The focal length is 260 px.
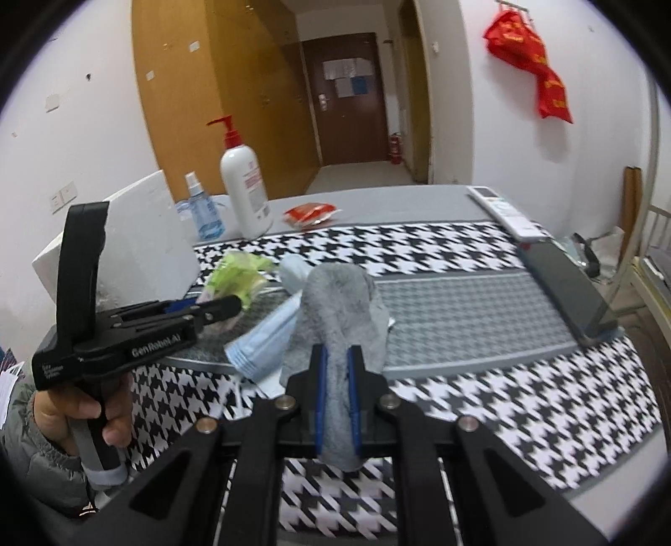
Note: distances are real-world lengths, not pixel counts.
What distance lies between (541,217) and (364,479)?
1657 mm

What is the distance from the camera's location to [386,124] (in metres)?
3.106

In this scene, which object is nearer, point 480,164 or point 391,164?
point 480,164

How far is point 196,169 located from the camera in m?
1.288

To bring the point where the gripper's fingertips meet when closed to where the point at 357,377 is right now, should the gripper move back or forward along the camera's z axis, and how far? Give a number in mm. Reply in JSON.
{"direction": "back", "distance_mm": 34}

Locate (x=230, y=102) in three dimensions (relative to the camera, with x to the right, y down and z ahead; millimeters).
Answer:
(-609, -1056, 1109)

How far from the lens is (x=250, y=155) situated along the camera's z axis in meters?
0.334

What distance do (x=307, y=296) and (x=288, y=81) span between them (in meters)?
2.947

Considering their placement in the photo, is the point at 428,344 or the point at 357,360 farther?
the point at 428,344

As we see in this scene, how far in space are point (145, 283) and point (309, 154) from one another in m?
3.179

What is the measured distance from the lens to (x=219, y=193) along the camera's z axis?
4.587 feet

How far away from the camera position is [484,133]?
92.8cm

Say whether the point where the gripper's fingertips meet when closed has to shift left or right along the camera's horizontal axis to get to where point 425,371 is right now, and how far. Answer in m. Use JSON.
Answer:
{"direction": "right", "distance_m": 0.068}

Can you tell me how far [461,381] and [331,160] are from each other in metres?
3.894

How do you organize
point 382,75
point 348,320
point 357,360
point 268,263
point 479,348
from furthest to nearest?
point 382,75
point 268,263
point 479,348
point 348,320
point 357,360

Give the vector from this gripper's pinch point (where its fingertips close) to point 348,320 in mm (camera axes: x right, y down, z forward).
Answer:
(5, -18, 5)

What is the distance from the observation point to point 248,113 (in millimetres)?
1347

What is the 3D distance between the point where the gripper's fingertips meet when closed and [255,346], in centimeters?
7.9

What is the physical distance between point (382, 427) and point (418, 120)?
2.805 meters

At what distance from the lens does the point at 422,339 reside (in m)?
0.204

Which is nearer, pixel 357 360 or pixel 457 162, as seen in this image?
pixel 357 360

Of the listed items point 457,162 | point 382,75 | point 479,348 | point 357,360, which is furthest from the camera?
point 382,75

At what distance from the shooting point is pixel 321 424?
0.244 ft

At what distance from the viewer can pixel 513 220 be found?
0.299 metres

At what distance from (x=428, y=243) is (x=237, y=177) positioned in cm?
27.7

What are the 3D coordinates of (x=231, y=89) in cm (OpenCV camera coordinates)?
(-61.8, -116.4, 110.2)

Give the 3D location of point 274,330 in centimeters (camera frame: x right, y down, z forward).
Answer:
(-4.6, 3.3, 18.7)
